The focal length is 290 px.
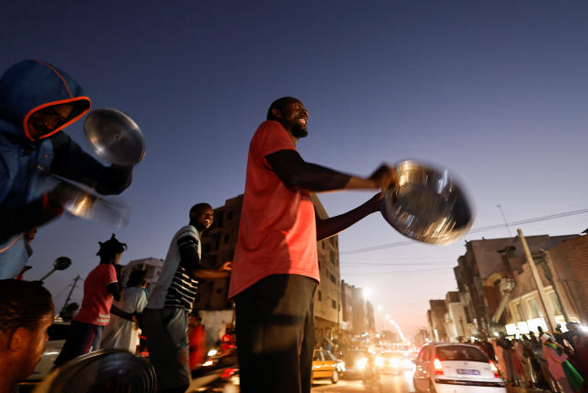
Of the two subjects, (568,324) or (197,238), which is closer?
(197,238)

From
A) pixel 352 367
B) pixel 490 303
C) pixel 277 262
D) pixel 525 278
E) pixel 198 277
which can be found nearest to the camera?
pixel 277 262

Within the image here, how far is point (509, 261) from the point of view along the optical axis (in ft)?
115

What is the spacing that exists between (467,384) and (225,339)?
1032cm

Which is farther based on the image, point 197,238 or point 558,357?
point 558,357

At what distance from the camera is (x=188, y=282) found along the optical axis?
2.63 metres

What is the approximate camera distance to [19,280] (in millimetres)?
1610

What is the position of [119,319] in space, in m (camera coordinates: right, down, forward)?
(-2.89, 2.03, 4.79)

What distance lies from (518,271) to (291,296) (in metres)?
40.8

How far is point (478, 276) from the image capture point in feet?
140

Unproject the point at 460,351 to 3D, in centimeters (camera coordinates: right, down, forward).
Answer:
(491, 458, 851)

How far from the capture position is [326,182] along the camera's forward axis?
134 cm

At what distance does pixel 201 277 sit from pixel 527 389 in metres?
16.1

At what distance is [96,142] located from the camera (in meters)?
2.24

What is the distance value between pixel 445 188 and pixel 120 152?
7.74ft

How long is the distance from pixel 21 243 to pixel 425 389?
10.8 m

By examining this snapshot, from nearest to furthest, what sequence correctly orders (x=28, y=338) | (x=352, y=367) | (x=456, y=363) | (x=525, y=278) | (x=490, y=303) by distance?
(x=28, y=338) < (x=456, y=363) < (x=352, y=367) < (x=525, y=278) < (x=490, y=303)

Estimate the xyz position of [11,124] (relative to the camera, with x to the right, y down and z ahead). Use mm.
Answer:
(-1338, -341, 1371)

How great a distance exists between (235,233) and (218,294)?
822cm

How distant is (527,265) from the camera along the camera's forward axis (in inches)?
966

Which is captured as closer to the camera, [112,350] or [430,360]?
[112,350]

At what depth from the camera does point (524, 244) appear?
1885 cm

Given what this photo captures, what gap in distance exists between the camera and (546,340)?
9625 millimetres
